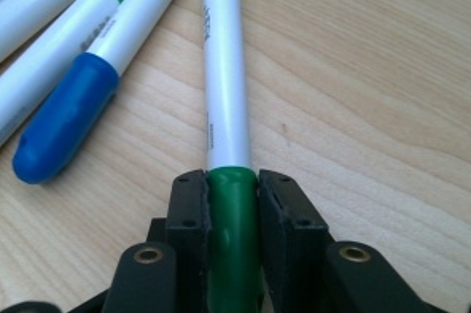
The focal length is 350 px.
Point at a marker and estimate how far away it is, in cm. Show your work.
Position in the image: (56, 131)
Endpoints: (73, 64), (113, 90)
Apparent size = sqrt((113 - 73)^2 + (90 - 64)^2) = 48 px
Physical size: about 1.6 cm
Distance from the camera = focal length * physical size / apparent size = 350 * 1.6 / 48 = 11.7 cm
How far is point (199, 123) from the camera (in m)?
0.128
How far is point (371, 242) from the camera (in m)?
0.112
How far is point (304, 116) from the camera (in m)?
0.129
